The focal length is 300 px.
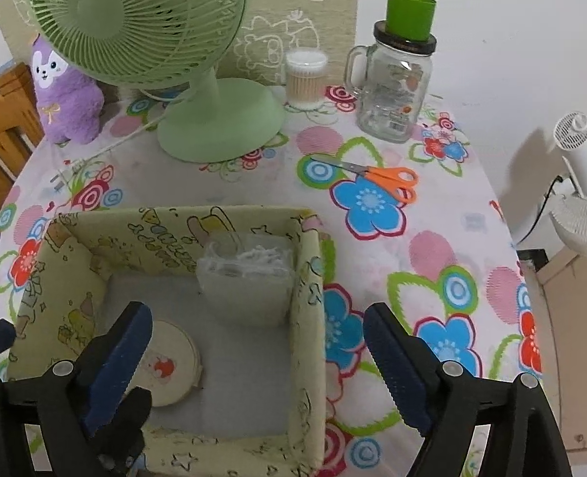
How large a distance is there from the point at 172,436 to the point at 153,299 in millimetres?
127

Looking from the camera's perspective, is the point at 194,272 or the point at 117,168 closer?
the point at 194,272

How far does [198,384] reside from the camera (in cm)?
20.6

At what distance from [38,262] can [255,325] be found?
0.567 ft

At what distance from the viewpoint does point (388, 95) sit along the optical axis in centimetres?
30.2

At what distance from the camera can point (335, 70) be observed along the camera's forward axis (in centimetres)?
41.3

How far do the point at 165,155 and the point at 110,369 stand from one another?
0.330 m

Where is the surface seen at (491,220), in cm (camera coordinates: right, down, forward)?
(23.6, -1.8, 30.0)

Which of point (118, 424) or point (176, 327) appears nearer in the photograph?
point (118, 424)

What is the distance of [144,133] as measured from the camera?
1.222 ft

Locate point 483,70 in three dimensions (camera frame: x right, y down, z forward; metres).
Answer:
(0.348, -0.284, 0.390)

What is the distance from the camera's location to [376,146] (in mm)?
355

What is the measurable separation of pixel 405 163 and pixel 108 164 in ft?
1.267

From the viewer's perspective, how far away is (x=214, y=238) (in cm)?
19.3

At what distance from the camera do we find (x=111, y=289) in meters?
0.240

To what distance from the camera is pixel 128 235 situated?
0.190m

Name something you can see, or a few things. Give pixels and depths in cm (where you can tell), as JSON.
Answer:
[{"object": "green cup", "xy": [410, 16], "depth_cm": 22.3}, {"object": "clear plastic container", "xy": [245, 277]}, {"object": "round cream bear-eared mirror", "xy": [174, 372]}, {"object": "purple plush", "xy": [64, 96], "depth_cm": 30.0}, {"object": "green desk fan", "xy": [142, 13], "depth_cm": 14.5}, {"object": "cotton swab tub", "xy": [306, 79], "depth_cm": 34.6}]

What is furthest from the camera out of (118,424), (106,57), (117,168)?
(117,168)
